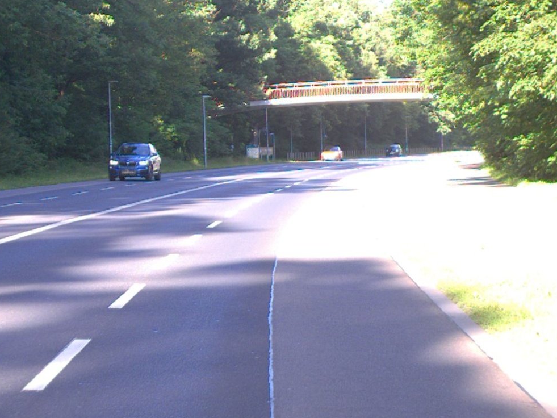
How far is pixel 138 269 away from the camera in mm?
24067

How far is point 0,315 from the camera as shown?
686 inches

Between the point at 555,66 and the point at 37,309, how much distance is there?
36.5 metres

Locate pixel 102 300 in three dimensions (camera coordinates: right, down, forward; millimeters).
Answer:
(-1725, 891, 19083)

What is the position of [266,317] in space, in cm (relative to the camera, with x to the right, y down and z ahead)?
(-11, 97, 1762)

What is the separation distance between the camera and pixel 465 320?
17.8m

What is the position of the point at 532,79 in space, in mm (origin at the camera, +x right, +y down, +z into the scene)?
(7034, -3577, 53937)

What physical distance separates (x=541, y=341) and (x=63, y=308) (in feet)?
16.3

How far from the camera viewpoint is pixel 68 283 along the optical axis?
850 inches

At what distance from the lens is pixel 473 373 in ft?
44.2

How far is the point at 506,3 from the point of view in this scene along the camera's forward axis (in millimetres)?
51875

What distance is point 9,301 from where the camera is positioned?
745 inches

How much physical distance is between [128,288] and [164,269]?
3336 mm

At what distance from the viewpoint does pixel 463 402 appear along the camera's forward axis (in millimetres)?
12125

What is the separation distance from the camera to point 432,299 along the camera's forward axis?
20.0m
